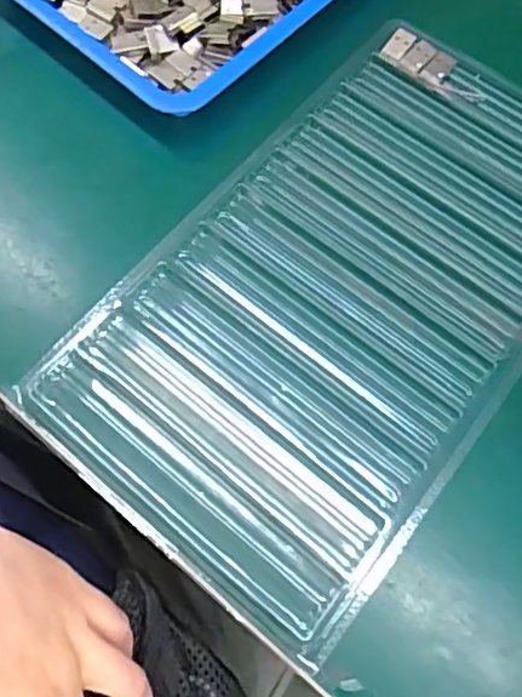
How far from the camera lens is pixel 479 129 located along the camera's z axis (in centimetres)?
35.6

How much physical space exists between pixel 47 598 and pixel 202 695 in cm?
10.9

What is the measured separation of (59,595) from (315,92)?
0.27 m

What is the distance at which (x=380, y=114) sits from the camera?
1.176 ft

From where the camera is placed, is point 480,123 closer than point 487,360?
No

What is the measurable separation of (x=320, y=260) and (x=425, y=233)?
5.5 centimetres

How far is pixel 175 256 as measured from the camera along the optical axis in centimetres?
32.2

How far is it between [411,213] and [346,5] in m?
0.13

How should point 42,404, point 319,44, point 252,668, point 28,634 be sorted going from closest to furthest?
1. point 28,634
2. point 42,404
3. point 319,44
4. point 252,668

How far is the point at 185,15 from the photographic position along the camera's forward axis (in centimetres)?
35.8

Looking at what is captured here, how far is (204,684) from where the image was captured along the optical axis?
0.34 meters

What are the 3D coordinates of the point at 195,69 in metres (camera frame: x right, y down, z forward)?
(-0.035, -0.147, 0.354)

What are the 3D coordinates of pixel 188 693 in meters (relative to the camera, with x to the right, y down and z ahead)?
(-0.034, 0.159, 0.339)

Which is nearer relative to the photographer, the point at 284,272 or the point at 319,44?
the point at 284,272

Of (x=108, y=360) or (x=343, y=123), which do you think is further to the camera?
(x=343, y=123)

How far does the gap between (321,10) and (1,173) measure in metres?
0.20

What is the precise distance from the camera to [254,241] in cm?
32.9

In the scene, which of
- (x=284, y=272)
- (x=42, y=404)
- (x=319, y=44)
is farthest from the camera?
(x=319, y=44)

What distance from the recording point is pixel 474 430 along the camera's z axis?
300 millimetres

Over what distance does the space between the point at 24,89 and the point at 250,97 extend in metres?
0.12

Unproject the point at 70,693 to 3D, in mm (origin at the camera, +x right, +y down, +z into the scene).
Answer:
(-74, 133, 283)

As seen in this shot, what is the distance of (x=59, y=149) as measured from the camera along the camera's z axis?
0.37 m

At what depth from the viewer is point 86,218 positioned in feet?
1.24
